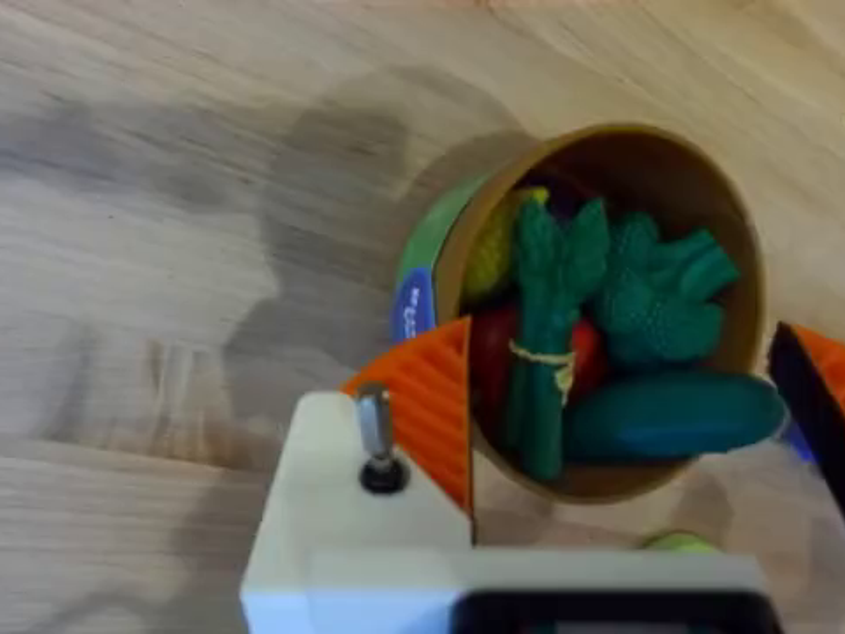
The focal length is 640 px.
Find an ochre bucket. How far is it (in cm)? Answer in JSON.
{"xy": [615, 161], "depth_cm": 25.4}
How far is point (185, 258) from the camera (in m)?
0.25
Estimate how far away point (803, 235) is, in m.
0.40
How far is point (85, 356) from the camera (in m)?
0.24
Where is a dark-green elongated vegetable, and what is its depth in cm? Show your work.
Location: (676, 418)
Edges: (671, 373), (677, 456)
Apparent span = sqrt((677 - 671)^2 + (456 - 373)^2) = 83 px
Actual span ≈ 3.1 cm
Distance from the camera = focal length * actual span / apparent span = 640 * 3.1 / 83 = 23.9 cm
